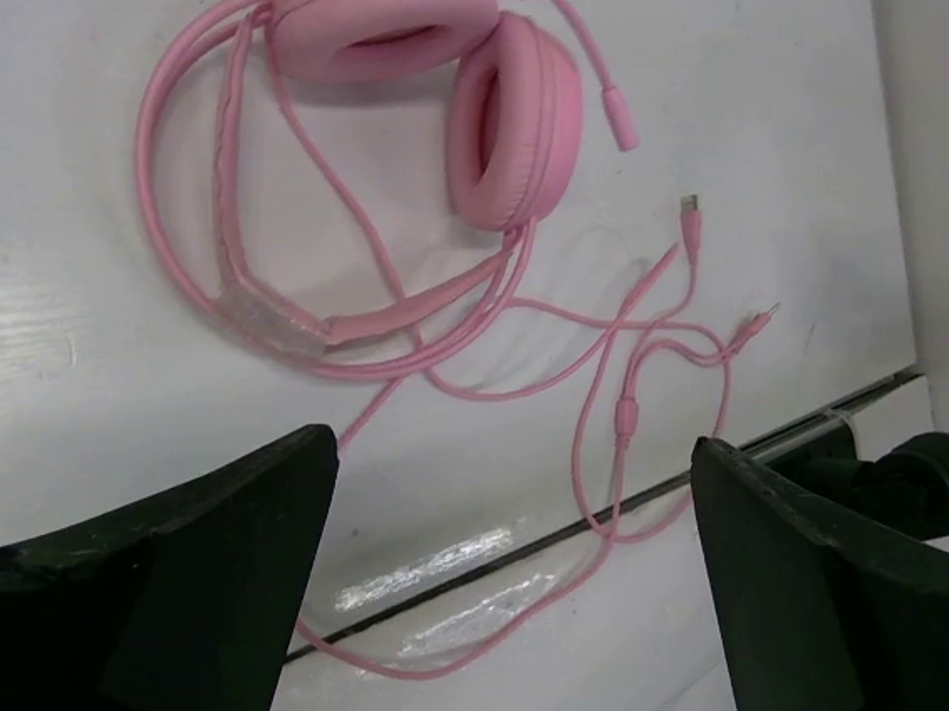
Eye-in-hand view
gripper too close to the headphones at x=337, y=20. which way should it move sideways, left or right? right
Does the distance from the fingertips to the earcup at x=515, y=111, in a straight line, come to more than 20 in? nope
